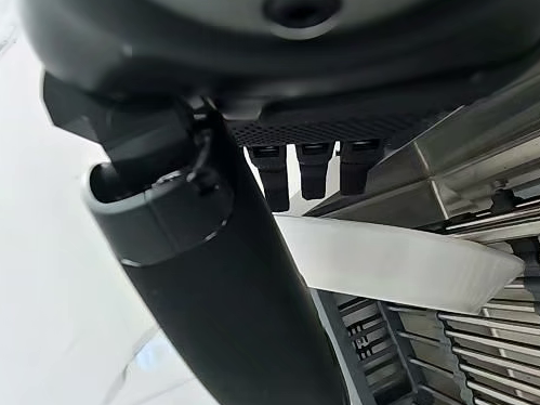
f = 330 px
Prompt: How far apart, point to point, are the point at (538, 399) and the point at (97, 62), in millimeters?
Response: 283 mm

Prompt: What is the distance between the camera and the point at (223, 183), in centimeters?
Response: 6.2 cm

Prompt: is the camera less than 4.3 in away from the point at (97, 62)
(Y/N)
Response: Y

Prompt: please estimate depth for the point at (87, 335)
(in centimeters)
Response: 44.6 cm

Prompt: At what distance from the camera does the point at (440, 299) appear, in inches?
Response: 6.1 in

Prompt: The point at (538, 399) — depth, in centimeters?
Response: 19.5 cm

